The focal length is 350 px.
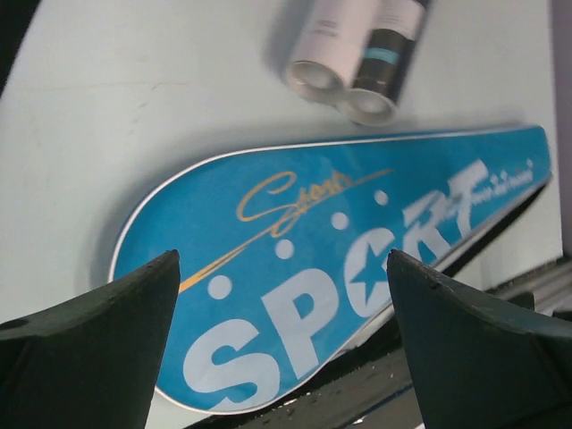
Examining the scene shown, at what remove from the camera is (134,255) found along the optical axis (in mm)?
271

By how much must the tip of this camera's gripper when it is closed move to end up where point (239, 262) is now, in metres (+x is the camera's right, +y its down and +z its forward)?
(-0.043, 0.023, 0.165)

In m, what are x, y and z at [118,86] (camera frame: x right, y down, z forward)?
(-0.140, -0.108, 0.284)

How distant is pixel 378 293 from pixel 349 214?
107 mm

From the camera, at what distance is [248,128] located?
34.3 cm

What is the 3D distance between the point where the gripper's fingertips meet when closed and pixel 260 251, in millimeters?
177

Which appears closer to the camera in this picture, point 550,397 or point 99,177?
point 550,397

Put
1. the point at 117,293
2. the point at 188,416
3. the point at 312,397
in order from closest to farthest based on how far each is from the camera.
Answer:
the point at 117,293, the point at 188,416, the point at 312,397

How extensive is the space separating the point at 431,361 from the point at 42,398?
0.323 feet

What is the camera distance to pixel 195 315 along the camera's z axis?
0.967ft

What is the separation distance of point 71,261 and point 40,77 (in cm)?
14.0

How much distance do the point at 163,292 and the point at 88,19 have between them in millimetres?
261

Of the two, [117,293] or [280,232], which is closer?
[117,293]

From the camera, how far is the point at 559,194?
0.71 m

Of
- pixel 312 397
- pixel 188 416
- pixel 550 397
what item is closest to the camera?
pixel 550 397

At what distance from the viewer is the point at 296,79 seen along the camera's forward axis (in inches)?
14.01

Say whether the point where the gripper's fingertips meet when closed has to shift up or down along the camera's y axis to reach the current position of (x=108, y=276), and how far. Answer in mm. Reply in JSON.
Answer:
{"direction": "down", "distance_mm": 30}

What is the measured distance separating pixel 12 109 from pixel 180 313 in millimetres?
196

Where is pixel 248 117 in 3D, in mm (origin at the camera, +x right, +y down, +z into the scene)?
(-40, -98, 343)

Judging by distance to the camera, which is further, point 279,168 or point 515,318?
point 279,168

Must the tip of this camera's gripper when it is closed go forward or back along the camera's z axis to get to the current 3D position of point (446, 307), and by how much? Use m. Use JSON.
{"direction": "back", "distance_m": 0.055}

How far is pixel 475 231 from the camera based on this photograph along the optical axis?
1.692 feet

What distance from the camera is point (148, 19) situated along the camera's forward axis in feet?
0.97

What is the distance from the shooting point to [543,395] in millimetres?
61

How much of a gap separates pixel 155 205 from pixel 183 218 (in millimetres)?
25

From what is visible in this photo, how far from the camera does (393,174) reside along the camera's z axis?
15.84 inches

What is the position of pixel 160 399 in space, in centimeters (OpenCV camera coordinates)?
(-11.4, 16.1, 30.6)
